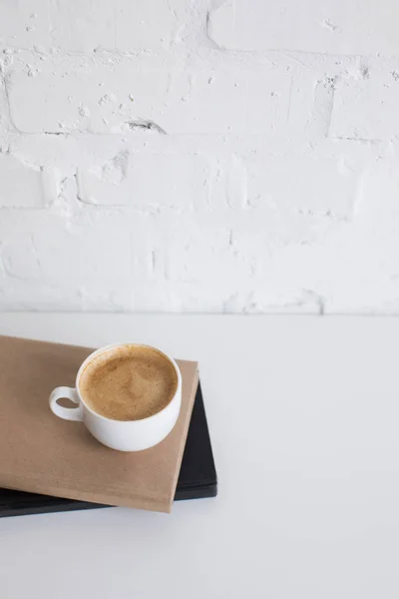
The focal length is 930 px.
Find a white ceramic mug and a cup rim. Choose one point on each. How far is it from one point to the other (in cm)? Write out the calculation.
White ceramic mug: pixel (120, 427), depth: about 77.6 cm
Cup rim: pixel (122, 345), depth: about 85.0 cm
Offset across the image: about 6.4 cm
Depth offset = 85.0 - 77.6 = 7.4 cm
Total distance = sqrt(offset across the image^2 + depth offset^2) = sqrt(6.4^2 + 7.4^2) = 9.8 cm
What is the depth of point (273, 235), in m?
0.983
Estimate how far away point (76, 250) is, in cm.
98.3
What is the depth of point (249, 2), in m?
0.816
